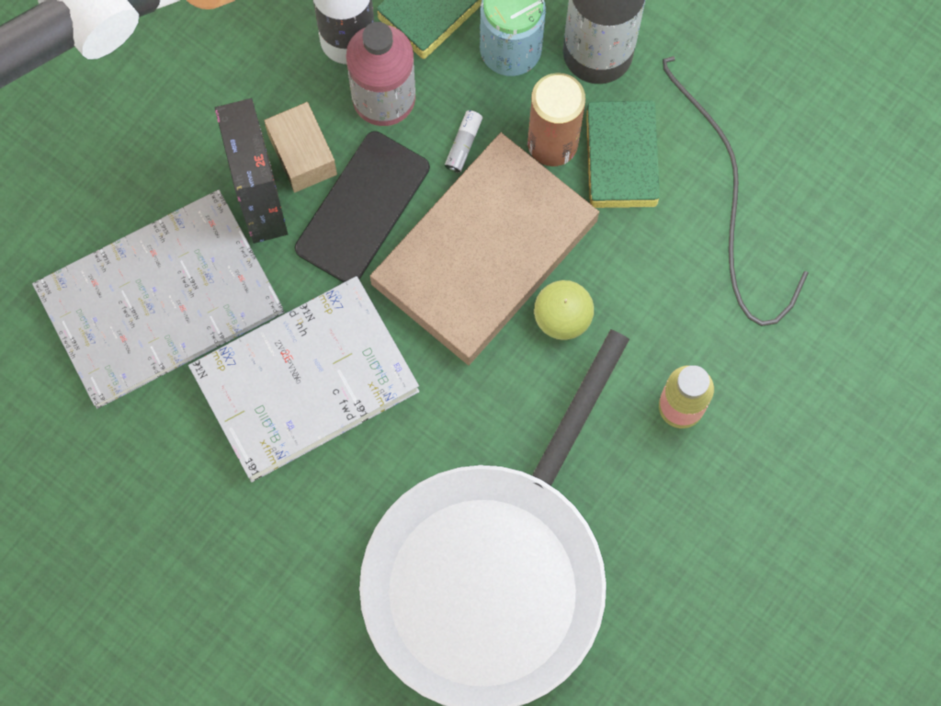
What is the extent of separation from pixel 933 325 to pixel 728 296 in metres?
0.21

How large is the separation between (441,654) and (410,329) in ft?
1.10

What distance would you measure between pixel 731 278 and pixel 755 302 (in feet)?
0.12

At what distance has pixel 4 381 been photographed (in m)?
1.99

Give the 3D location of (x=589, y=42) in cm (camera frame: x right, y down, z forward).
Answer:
(12.1, -31.6, 197.3)

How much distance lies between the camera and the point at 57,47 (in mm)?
1637

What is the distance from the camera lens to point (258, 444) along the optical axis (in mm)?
1943

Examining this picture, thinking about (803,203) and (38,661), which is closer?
(38,661)

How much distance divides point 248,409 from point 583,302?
35.5cm

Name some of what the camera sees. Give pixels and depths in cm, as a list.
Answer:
- bottle (685, 396): 188.3 cm
- book (158, 299): 199.1 cm

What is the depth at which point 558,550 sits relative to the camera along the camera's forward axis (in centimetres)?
193.9

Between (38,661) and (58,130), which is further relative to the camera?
(58,130)

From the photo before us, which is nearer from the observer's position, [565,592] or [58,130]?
[565,592]

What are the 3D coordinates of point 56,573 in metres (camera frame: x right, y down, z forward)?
(-0.414, 0.220, 1.935)

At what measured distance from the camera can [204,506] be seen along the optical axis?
76.89 inches

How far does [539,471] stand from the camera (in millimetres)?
1918

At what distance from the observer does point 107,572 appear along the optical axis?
1936mm

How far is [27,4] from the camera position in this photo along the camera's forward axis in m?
2.09
